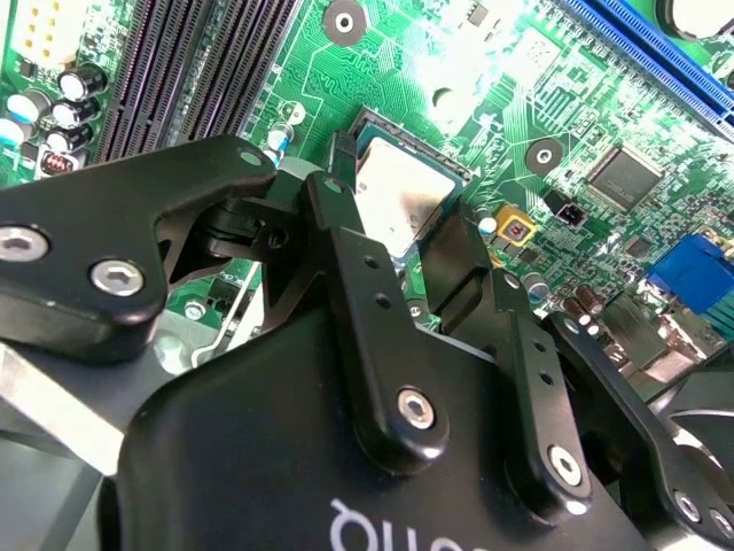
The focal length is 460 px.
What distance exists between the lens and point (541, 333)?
0.106 meters

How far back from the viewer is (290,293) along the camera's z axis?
4.15 inches

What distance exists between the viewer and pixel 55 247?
2.55 inches

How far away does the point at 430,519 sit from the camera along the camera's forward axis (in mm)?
62

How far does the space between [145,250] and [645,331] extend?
166mm

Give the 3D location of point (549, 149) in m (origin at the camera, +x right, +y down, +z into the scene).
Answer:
(0.060, -0.040, 0.147)

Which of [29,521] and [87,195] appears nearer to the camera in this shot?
[87,195]

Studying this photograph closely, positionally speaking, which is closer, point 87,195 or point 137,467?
point 137,467

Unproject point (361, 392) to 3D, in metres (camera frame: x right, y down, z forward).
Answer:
(0.000, 0.018, 0.068)

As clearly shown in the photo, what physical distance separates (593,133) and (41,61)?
0.529 ft

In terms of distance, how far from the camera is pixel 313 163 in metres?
0.150

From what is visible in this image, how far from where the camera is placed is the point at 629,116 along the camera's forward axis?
0.463ft

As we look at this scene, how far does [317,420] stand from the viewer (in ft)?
0.217

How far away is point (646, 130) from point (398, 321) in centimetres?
11.8

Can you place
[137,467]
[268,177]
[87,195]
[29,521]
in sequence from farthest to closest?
[29,521], [268,177], [87,195], [137,467]

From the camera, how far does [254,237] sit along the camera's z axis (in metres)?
0.113

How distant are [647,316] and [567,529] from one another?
0.409 feet

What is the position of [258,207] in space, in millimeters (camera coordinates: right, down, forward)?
(-25, -16, 108)

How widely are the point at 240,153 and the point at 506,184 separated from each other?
90 mm

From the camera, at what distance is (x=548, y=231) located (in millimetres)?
165

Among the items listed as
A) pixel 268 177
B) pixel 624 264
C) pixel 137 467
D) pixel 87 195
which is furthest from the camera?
pixel 624 264

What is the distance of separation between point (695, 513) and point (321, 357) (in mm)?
76

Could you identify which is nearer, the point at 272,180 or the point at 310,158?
the point at 272,180
